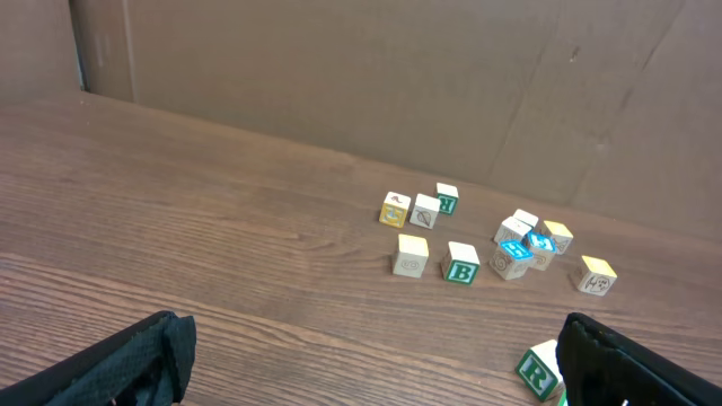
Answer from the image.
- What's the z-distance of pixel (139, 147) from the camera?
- 50 centimeters
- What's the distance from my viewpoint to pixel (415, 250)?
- 37 centimeters
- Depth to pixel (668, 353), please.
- 37 centimeters
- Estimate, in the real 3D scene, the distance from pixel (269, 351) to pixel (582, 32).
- 57 centimeters
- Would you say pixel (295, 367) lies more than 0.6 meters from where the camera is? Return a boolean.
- False
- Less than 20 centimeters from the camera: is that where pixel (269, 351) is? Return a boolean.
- False
